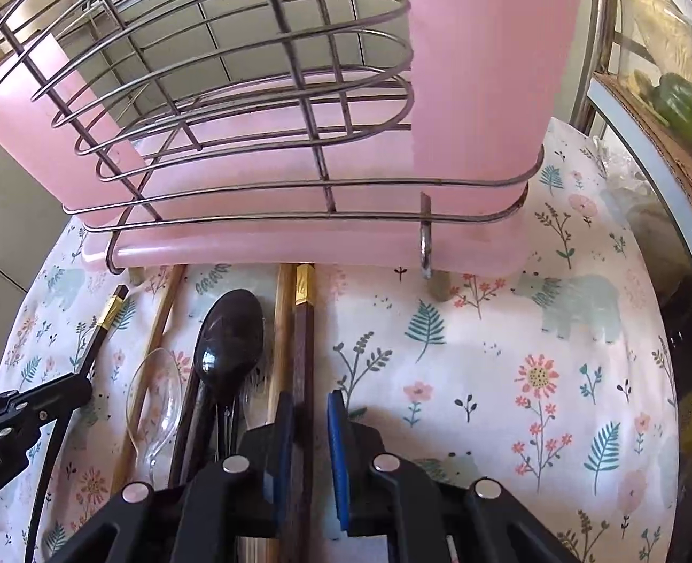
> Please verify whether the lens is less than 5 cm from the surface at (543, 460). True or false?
false
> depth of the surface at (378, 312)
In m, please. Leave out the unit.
0.155
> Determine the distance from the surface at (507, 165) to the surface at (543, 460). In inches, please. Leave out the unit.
4.6
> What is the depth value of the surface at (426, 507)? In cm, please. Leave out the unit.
5.9
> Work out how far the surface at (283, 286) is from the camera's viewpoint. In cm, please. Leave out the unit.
16.2
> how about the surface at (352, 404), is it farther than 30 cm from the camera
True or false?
false
